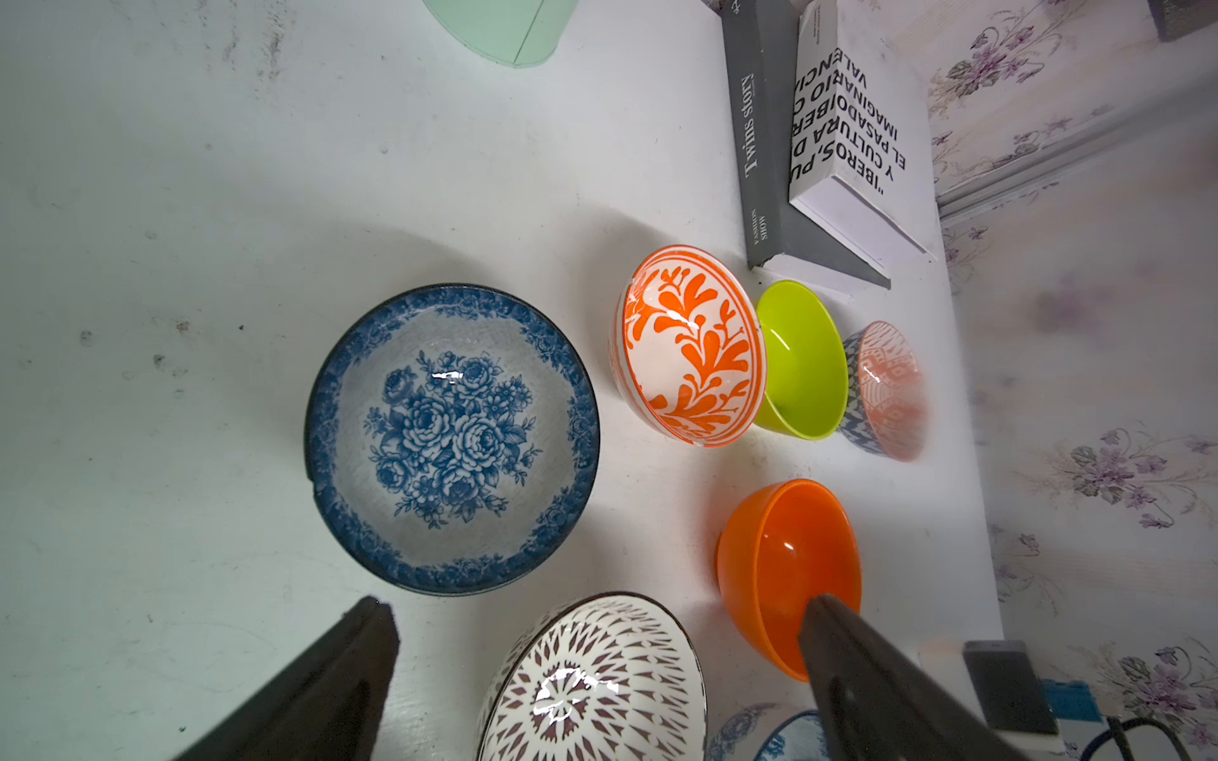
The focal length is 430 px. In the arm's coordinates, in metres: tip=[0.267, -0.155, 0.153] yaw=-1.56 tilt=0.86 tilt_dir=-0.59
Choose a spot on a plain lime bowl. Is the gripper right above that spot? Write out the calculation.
Plain lime bowl: pixel (805, 355)
Spot straight below the gripper: (461, 544)
Offset right in the picture ≈ 0.277 m
Offset up in the picture ≈ 0.117 m
Picture right, in the arm's axes = (cos(yaw), sin(yaw)) = (cos(-1.56), sin(-1.56)) = (0.011, -1.000)
Picture up, in the arm's axes = (-sin(yaw), cos(yaw)) = (1.000, 0.011)
Move = offset right · picture right + offset up · picture up = 0.277 · (0.011, -1.000) + 0.117 · (1.000, 0.011) = (0.120, -0.276) m
Goal = tip + move = (0.267, -0.155) + (0.120, -0.276) = (0.387, -0.431) m
Distance to move = √(0.120² + (-0.276)²) = 0.301 m
Lined up (within 0.02 m)? 0.301 ≥ 0.02, so no
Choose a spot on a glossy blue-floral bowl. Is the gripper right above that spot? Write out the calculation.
Glossy blue-floral bowl: pixel (454, 423)
Spot straight below the gripper: (461, 544)
Offset right in the picture ≈ 0.001 m
Offset up in the picture ≈ 0.052 m
Picture right, in the arm's axes = (cos(yaw), sin(yaw)) = (cos(-1.56), sin(-1.56)) = (0.011, -1.000)
Picture up, in the arm's axes = (-sin(yaw), cos(yaw)) = (1.000, 0.011)
Move = offset right · picture right + offset up · picture up = 0.001 · (0.011, -1.000) + 0.052 · (1.000, 0.011) = (0.052, 0.000) m
Goal = tip + move = (0.267, -0.155) + (0.052, 0.000) = (0.319, -0.155) m
Distance to move = √(0.052² + 0.000²) = 0.052 m
Lined up (within 0.02 m)? 0.052 ≥ 0.02, so no
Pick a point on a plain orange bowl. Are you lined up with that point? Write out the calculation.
Plain orange bowl: pixel (788, 550)
Spot straight below the gripper: (461, 544)
Offset right in the picture ≈ 0.243 m
Offset up in the picture ≈ -0.026 m
Picture right, in the arm's axes = (cos(yaw), sin(yaw)) = (cos(-1.56), sin(-1.56)) = (0.011, -1.000)
Picture up, in the arm's axes = (-sin(yaw), cos(yaw)) = (1.000, 0.011)
Move = offset right · picture right + offset up · picture up = 0.243 · (0.011, -1.000) + (-0.026) · (1.000, 0.011) = (-0.023, -0.243) m
Goal = tip + move = (0.267, -0.155) + (-0.023, -0.243) = (0.244, -0.398) m
Distance to move = √((-0.023)² + (-0.243)²) = 0.244 m
Lined up (within 0.02 m)? 0.244 ≥ 0.02, so no
